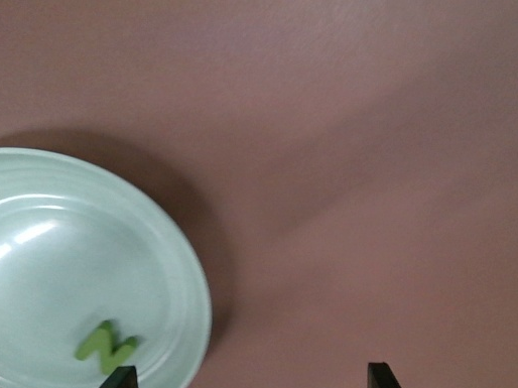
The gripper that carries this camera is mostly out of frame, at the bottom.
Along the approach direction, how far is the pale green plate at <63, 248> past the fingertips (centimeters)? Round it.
8 centimeters
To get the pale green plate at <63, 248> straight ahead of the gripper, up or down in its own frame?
up
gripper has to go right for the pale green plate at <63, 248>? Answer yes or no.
no
